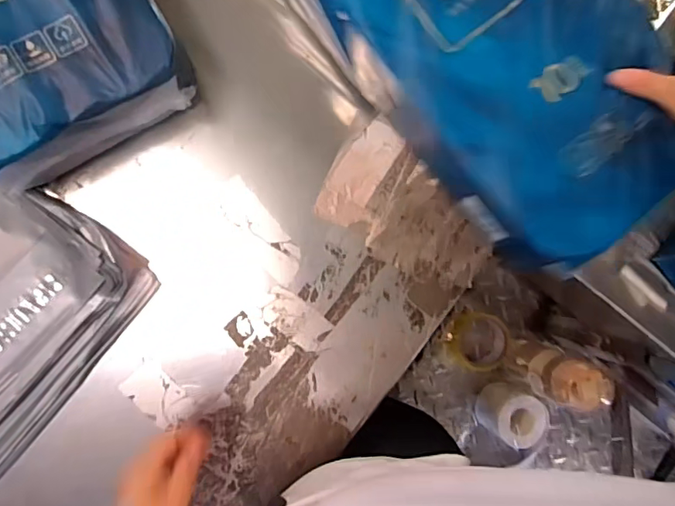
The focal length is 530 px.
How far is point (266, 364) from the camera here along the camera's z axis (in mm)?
598

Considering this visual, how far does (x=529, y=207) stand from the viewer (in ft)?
1.53

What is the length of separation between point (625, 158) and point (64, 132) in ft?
1.65

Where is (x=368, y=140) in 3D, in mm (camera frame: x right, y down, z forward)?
(36, -128, 604)

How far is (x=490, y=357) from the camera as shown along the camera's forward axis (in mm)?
894

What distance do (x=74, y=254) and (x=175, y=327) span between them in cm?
12.8

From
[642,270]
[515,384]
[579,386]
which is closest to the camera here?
[642,270]

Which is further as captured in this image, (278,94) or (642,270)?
(278,94)

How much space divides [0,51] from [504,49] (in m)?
0.44

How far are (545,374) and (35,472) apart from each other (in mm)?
642

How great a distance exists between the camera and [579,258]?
18.08 inches

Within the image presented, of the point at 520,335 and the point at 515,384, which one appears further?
the point at 520,335

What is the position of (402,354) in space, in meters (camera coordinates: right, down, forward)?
(0.076, 0.117, 0.611)

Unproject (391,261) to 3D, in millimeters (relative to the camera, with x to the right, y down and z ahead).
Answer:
(62, 10, 607)

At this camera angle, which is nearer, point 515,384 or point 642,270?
point 642,270

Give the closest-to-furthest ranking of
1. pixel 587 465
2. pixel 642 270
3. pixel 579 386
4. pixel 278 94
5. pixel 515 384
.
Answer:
pixel 642 270
pixel 278 94
pixel 579 386
pixel 515 384
pixel 587 465

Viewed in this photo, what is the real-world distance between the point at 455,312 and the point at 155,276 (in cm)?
52.0

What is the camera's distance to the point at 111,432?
58.3 cm

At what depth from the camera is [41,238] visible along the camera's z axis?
56.3cm

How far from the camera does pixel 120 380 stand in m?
0.58

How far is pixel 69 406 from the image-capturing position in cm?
57.7

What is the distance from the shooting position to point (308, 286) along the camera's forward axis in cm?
60.1

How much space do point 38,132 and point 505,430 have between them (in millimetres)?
733
